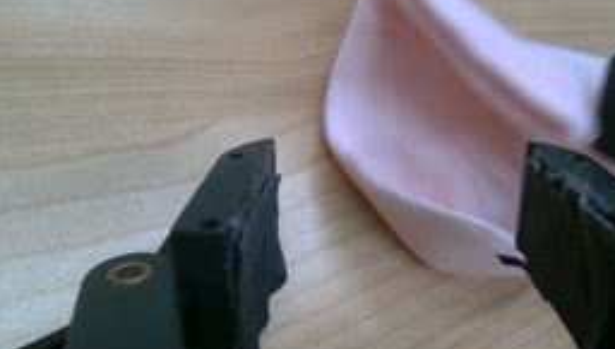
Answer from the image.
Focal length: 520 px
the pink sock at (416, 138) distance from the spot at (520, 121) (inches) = 1
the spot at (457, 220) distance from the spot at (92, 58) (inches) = 4
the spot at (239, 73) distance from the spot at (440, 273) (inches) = 3
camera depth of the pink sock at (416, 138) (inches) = 6
